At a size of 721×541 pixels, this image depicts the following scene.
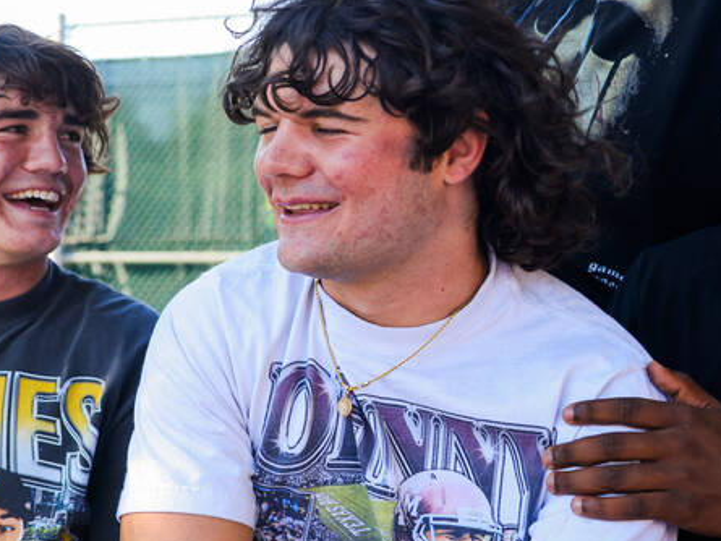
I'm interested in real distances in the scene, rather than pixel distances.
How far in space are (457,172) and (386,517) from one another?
0.58 meters

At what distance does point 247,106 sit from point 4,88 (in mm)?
768

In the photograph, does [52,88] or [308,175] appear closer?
[308,175]

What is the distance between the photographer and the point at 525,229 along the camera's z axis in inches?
92.4

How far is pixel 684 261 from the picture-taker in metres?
2.57

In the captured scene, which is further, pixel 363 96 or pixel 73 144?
pixel 73 144

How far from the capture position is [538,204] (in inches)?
92.6

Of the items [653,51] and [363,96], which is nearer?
[363,96]

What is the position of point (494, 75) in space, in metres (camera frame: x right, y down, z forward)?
(0.23, -0.33, 2.36)

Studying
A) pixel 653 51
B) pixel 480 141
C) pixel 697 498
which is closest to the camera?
pixel 697 498

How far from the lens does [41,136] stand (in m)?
2.97

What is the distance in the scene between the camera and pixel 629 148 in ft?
9.30

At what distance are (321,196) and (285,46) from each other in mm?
263

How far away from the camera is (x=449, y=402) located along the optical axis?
218cm

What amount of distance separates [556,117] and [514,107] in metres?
0.10

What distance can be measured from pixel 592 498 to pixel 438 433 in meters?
0.30

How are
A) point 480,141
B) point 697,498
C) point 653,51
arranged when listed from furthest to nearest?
point 653,51, point 480,141, point 697,498

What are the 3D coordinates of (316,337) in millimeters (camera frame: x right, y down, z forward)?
(-69, 110, 2294)

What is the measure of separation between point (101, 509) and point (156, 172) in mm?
6833

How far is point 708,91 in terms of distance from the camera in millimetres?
2792

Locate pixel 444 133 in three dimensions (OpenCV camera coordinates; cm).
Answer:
(14, -22, 227)

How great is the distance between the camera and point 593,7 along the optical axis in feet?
9.56

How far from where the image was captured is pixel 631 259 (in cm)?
287
